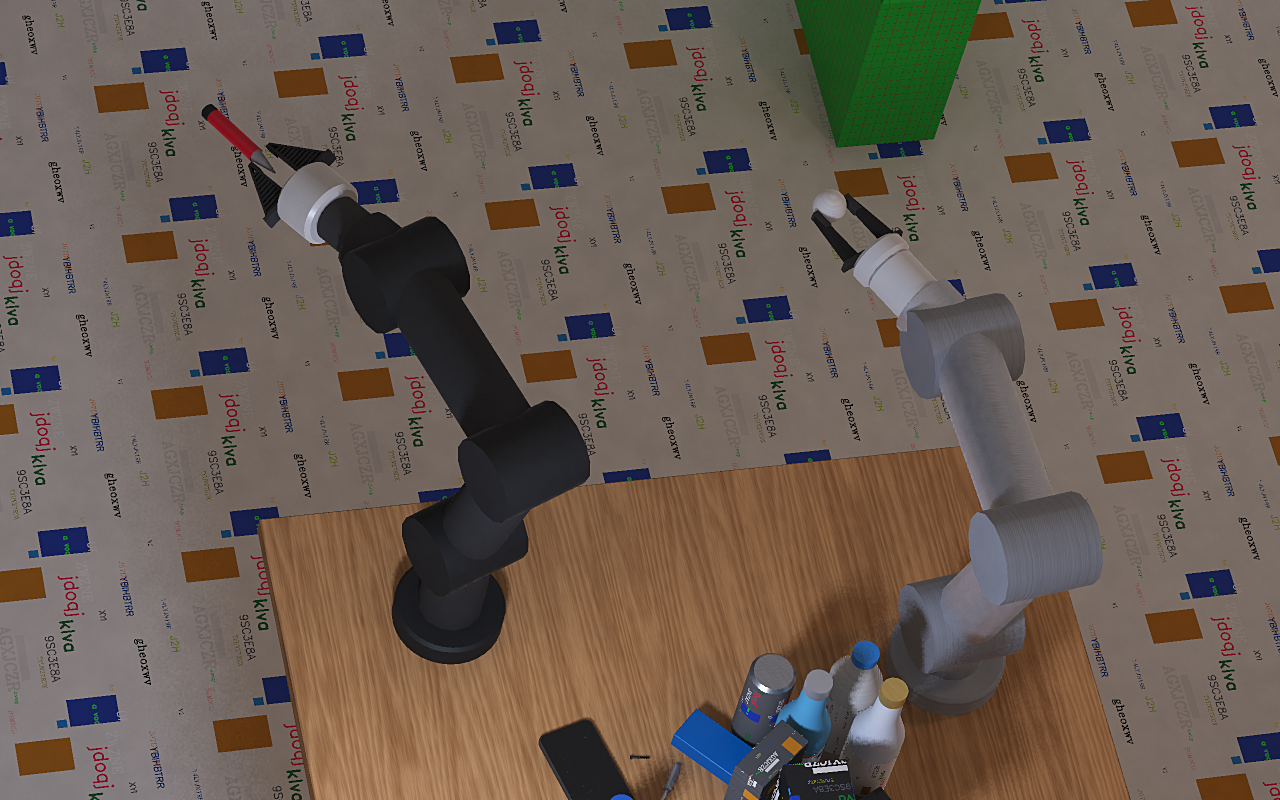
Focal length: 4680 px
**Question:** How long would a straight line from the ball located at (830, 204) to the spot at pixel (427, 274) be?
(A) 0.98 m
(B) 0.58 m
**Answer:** B

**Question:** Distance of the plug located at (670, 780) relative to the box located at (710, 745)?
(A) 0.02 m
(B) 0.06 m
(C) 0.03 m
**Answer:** B

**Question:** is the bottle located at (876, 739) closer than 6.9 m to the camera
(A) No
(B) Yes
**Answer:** B

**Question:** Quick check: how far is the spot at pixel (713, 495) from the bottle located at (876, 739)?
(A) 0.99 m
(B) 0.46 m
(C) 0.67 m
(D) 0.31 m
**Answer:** B

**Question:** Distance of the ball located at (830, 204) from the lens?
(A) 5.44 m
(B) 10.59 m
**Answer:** A

